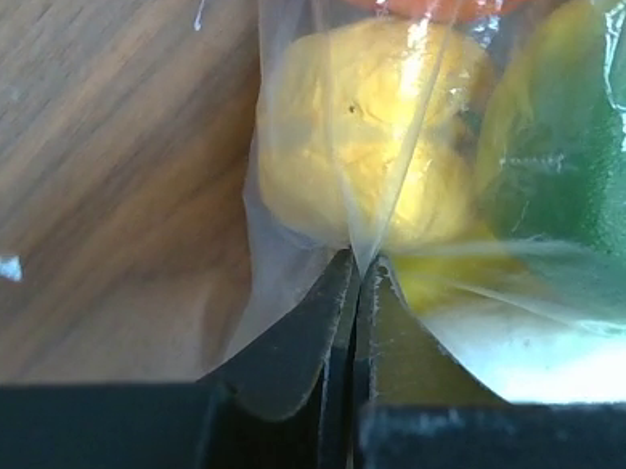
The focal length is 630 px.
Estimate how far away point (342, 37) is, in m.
0.152
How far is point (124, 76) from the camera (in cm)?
16.5
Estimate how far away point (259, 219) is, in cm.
18.1
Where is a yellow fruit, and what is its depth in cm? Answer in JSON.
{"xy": [361, 167], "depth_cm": 14.4}
